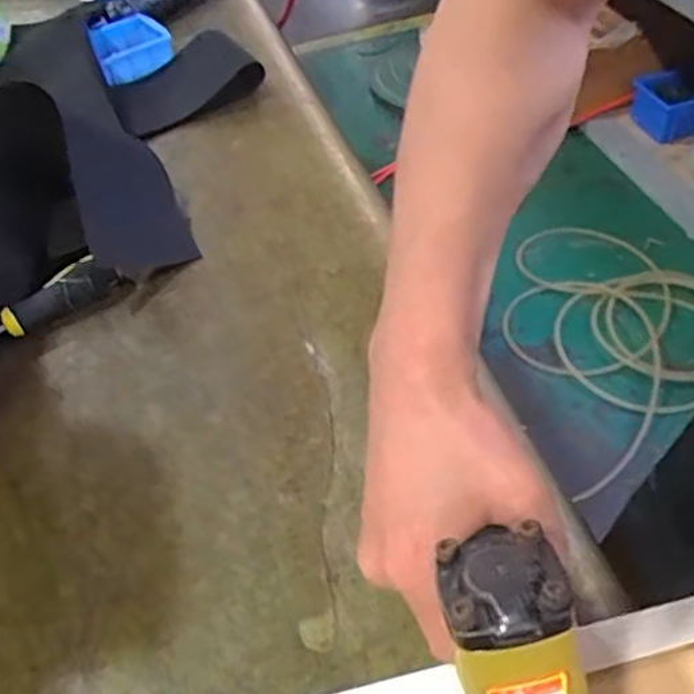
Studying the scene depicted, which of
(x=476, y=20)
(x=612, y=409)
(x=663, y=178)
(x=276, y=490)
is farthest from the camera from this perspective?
(x=663, y=178)

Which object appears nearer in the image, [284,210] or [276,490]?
[276,490]

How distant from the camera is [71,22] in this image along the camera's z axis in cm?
93.5

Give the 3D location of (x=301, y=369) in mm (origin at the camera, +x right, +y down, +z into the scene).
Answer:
(-35, 17, 602)

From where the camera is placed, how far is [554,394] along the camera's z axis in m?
1.557

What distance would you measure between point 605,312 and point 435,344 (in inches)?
55.79

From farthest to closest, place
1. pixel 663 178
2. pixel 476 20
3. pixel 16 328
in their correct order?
1. pixel 663 178
2. pixel 16 328
3. pixel 476 20

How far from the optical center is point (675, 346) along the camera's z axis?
1570 millimetres

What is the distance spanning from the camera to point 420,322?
1.126ft

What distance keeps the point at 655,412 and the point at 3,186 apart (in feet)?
3.895

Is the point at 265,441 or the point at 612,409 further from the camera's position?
the point at 612,409

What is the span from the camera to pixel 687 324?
158.9cm

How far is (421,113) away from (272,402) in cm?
27.6

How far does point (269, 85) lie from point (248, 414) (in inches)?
18.27

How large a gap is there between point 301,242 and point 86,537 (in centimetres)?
31.1

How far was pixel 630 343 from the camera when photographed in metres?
1.584

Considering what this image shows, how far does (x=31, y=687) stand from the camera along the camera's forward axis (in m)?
0.450

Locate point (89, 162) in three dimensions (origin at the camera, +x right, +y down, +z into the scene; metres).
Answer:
(-0.269, -0.194, 0.800)

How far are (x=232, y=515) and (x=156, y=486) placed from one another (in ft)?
0.204

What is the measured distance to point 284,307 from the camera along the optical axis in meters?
0.644

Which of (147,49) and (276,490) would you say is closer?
(276,490)

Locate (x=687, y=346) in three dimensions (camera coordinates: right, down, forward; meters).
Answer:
(0.686, -0.002, 1.563)

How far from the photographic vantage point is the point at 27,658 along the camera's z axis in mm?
462
